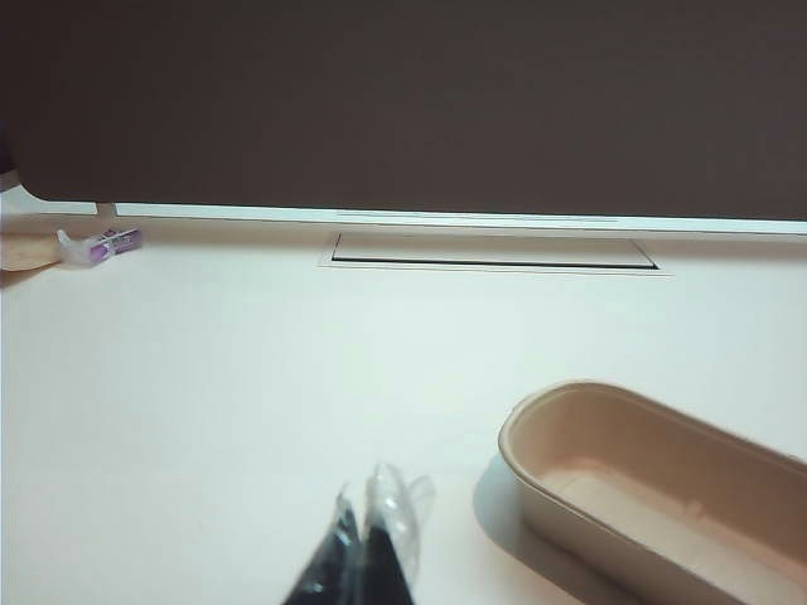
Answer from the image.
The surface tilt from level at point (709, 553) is 2 degrees.
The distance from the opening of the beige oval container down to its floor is 4.9 cm.
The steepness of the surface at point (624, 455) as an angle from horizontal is 65 degrees.
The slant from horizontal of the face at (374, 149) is 86 degrees.
